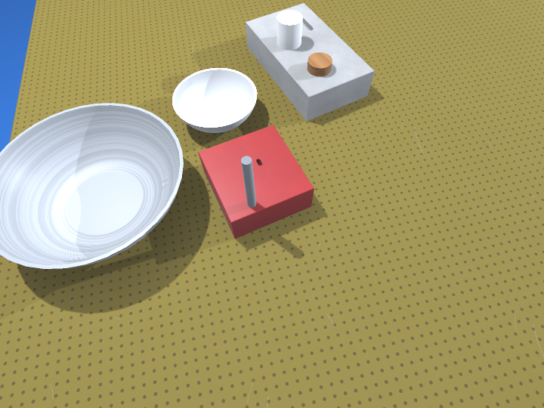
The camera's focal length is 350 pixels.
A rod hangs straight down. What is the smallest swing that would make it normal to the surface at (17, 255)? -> Around 63°
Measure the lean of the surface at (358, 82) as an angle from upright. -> Around 0°
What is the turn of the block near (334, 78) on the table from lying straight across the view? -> Around 62°
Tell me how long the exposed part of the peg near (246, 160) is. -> Around 6.1 centimeters
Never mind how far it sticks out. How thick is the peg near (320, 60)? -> Around 2.7 centimeters
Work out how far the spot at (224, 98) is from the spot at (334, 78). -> Around 12.8 centimeters
